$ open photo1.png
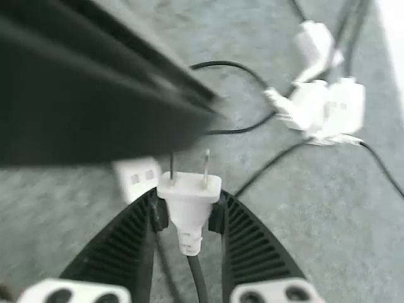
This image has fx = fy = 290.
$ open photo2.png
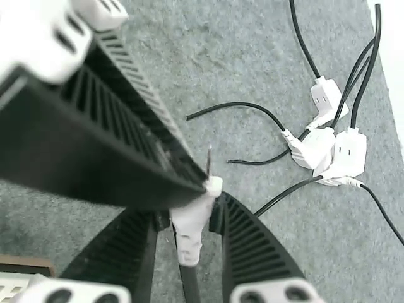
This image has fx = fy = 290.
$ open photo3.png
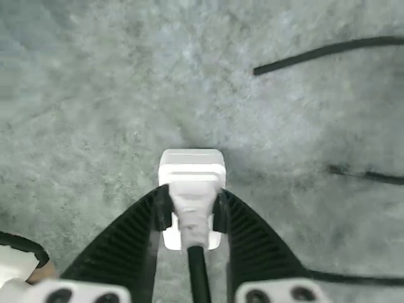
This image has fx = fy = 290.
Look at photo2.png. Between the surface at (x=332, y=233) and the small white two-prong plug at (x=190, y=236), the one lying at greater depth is the surface at (x=332, y=233).
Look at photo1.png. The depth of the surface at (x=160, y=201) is 119 millimeters.
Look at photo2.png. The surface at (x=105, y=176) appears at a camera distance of 64 millimeters.
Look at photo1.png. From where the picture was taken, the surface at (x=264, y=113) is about 306 millimeters away.
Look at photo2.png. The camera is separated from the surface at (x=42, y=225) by 237 millimeters.
